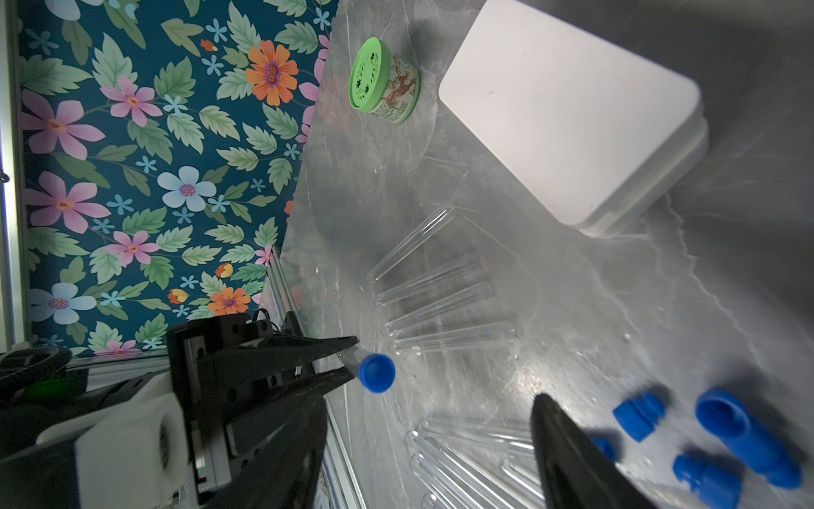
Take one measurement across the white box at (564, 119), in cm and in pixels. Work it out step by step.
Actual size ≈ 14.5 cm
Opposite edges: (452, 62), (679, 178)
Size in pixels = sqrt((679 - 452)^2 + (178 - 62)^2) = 255 px
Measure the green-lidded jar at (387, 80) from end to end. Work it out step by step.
Actual size ≈ 7.8 cm
Opposite edges: (352, 69), (419, 91)
Size in pixels = sqrt((419 - 352)^2 + (91 - 69)^2) = 71 px
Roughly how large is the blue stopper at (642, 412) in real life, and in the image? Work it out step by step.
Actual size ≈ 2.2 cm
Opposite edges: (623, 429), (658, 400)
Size in pixels = sqrt((658 - 623)^2 + (429 - 400)^2) = 45 px
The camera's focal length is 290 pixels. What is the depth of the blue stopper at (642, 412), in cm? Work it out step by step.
Depth = focal length * actual size / size in pixels = 290 * 2.2 / 45 = 14.2 cm
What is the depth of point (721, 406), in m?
0.120
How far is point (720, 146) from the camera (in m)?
0.135
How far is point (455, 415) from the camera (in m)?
0.238
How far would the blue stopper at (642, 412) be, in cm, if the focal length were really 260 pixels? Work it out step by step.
Depth = focal length * actual size / size in pixels = 260 * 2.2 / 45 = 12.7 cm
